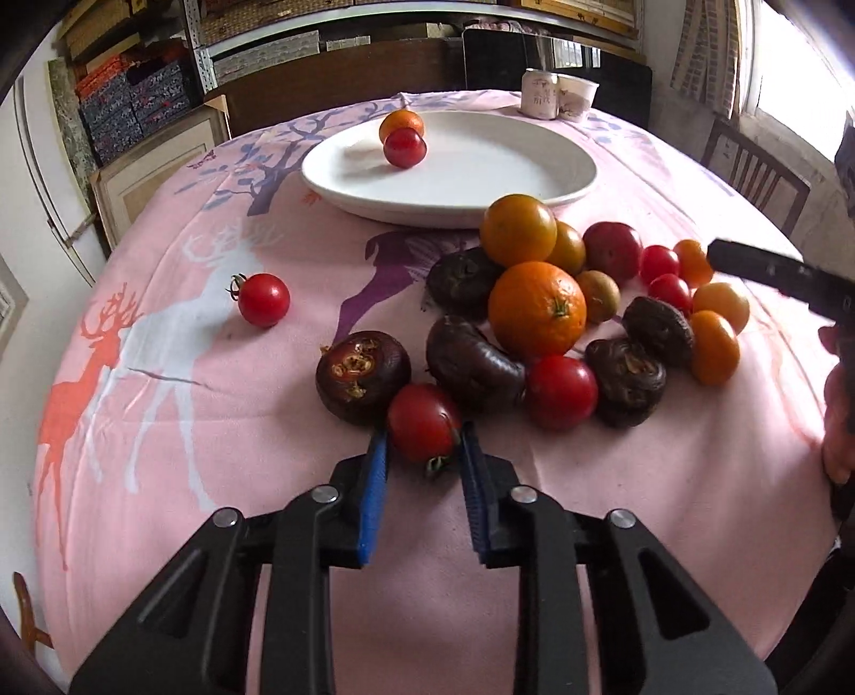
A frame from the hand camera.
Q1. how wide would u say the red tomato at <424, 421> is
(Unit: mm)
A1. 25 mm

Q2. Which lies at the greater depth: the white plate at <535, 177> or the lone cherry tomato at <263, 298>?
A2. the white plate

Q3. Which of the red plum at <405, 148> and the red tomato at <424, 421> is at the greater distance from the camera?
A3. the red plum

